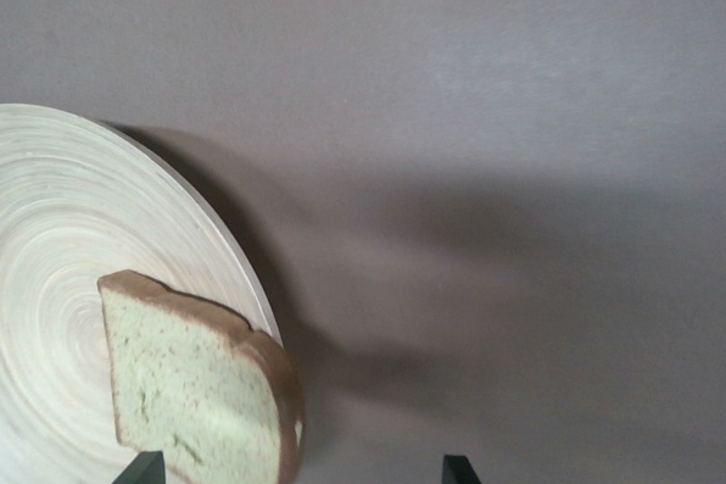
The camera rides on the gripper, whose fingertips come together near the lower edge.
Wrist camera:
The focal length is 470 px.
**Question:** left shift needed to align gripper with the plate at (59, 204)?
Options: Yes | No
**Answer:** Yes

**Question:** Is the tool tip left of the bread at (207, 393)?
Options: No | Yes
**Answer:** No

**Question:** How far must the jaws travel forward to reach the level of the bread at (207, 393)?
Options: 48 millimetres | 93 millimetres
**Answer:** 93 millimetres

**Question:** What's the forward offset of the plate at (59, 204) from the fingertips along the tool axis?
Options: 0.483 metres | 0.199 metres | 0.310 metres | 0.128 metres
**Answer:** 0.128 metres

